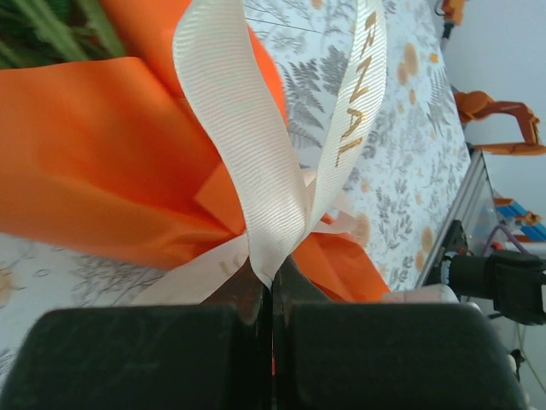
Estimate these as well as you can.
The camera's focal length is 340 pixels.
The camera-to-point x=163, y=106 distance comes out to 16.4 centimeters.
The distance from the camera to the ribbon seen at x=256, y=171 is 10.1 centimeters.
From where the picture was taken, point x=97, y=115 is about 15.5 centimeters away.
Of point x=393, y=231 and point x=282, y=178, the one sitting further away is point x=393, y=231.
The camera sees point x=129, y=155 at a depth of 16.5 centimeters.
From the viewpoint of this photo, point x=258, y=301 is 8.1 centimeters away.
